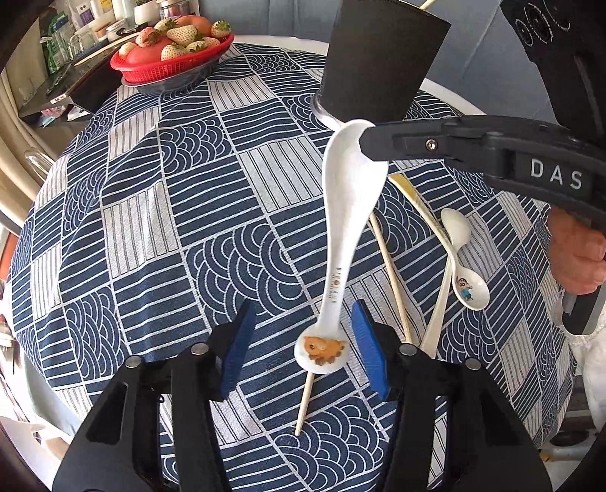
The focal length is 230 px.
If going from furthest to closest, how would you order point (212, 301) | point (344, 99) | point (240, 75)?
point (240, 75)
point (344, 99)
point (212, 301)

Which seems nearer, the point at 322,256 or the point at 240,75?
the point at 322,256

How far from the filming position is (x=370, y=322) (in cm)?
9.7

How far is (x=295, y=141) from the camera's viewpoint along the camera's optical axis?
8.51 inches

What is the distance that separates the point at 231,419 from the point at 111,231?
185mm

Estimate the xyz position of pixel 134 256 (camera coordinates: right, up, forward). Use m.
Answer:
(-0.138, -0.008, 0.155)

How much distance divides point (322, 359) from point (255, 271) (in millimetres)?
77

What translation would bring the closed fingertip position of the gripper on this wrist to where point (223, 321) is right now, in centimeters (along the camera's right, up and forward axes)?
(-5.4, -1.7, 1.8)

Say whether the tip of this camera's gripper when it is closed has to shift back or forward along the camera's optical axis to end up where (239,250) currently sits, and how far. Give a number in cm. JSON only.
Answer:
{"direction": "forward", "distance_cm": 3.8}

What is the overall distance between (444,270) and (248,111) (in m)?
0.263

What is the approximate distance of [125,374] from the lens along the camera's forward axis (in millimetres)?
56

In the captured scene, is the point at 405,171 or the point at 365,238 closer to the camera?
the point at 365,238

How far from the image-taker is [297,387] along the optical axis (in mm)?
138

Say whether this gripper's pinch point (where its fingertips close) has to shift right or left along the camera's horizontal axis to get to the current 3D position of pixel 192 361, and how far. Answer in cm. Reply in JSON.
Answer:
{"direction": "left", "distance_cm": 3.8}

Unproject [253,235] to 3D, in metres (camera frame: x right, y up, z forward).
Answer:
(-0.037, 0.008, 0.175)

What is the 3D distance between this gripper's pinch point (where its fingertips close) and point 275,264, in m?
0.048

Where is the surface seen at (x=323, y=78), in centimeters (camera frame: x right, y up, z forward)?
(2.3, 18.3, 20.7)

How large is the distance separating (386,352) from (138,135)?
0.307m

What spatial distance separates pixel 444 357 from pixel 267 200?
201mm

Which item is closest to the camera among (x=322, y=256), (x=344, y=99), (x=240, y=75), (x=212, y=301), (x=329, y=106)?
(x=212, y=301)

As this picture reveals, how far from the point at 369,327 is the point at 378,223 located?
0.119 meters

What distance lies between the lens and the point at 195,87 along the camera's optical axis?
23.5 cm

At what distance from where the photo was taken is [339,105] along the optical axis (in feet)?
0.680

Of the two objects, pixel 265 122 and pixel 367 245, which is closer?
pixel 367 245

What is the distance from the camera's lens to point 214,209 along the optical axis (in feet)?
0.587

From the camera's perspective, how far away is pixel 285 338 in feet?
0.492

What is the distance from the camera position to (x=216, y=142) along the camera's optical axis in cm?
20.5
